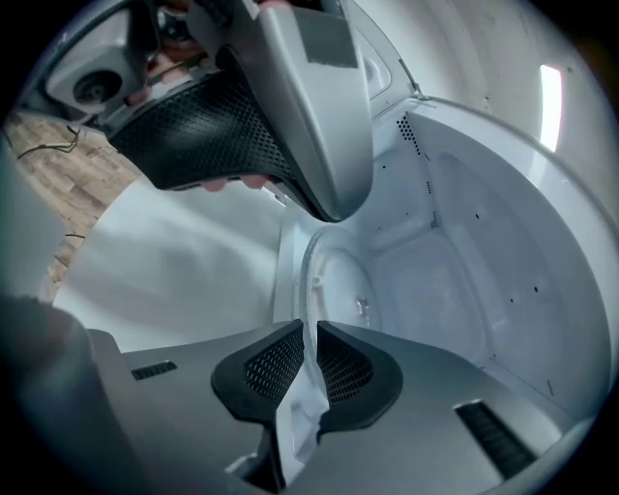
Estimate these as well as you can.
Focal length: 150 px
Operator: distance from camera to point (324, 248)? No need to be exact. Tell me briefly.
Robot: The range from the camera to point (324, 248) is 212 millimeters.
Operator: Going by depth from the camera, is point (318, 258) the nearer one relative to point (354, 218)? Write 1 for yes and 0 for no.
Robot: 1
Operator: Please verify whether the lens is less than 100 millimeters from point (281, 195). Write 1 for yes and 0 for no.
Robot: 0
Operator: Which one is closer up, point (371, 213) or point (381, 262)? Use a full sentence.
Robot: Of point (371, 213) and point (381, 262), the shallower in depth is point (371, 213).
